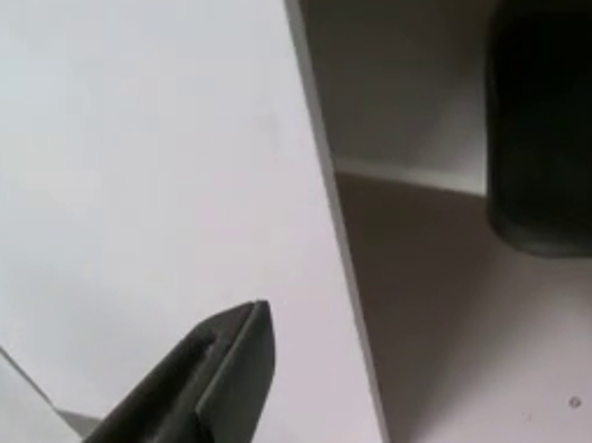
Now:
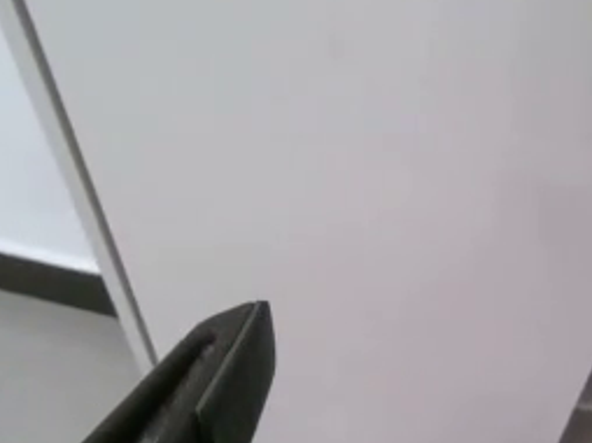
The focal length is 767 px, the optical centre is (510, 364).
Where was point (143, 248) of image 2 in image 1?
out of view
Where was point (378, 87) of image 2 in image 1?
out of view
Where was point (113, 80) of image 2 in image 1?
out of view
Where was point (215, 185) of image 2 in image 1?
out of view
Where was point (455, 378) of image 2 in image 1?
[132, 67]
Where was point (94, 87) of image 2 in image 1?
out of view
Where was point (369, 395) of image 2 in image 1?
[56, 129]
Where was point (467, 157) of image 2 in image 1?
out of view
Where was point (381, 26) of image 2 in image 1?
out of view
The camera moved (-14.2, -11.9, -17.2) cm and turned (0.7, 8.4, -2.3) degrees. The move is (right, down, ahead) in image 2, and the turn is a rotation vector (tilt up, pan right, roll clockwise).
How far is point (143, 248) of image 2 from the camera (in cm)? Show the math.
Match in image 1: out of view, so can't triangulate
Depth: about 38.1 cm
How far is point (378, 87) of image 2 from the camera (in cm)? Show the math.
Match in image 1: out of view, so can't triangulate
Depth: about 28.8 cm
